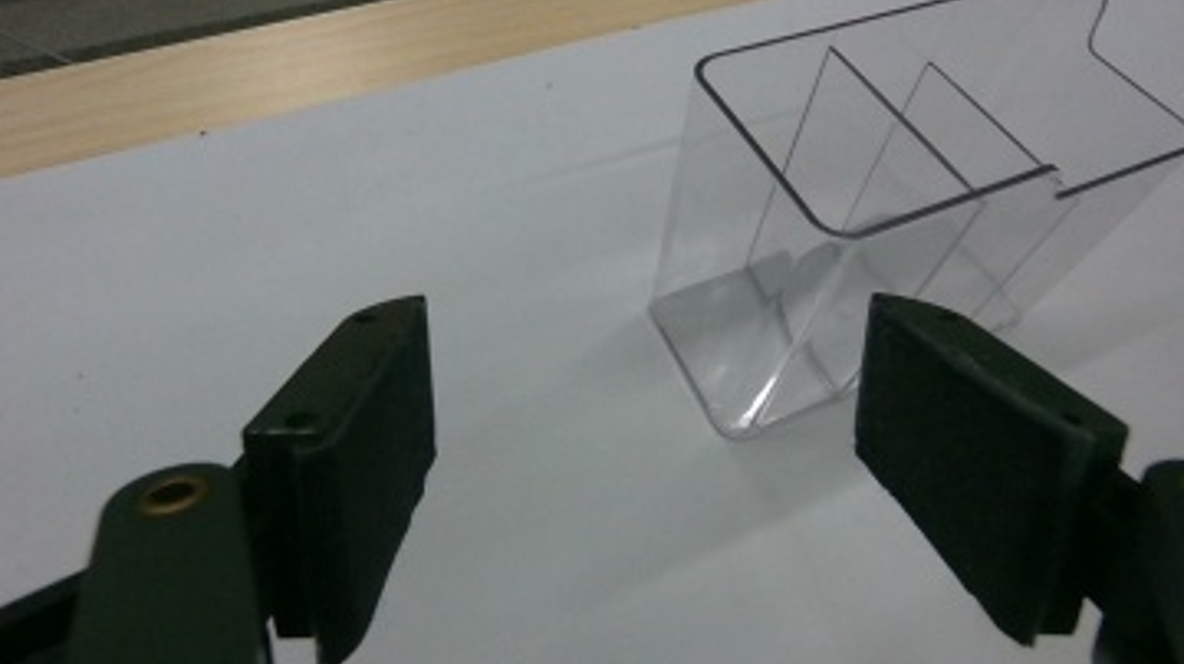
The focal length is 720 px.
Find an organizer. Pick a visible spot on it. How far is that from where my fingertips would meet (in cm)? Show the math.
Where the fingertips would meet: pixel (652, 340), depth ≈ 11.4 cm
Organizer: pixel (922, 146), depth ≈ 16.8 cm
Ahead = object depth - fingertip depth = 16.8 - 11.4 = 5.4 cm
Right of the fingertips ≈ 6.8 cm
Down from the fingertips ≈ -4.2 cm
Total distance = √(ahead² + right² + down²) = √(5.4² + 6.8² + (-4.2)²) = 9.6 cm
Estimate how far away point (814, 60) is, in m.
0.184
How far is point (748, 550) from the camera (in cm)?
20.5
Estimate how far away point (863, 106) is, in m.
0.182
